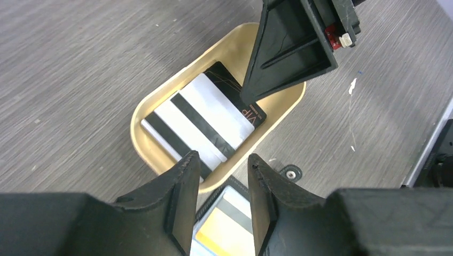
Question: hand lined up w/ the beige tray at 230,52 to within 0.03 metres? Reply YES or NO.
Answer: YES

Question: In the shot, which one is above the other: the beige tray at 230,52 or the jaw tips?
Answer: the beige tray at 230,52

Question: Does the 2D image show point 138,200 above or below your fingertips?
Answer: below

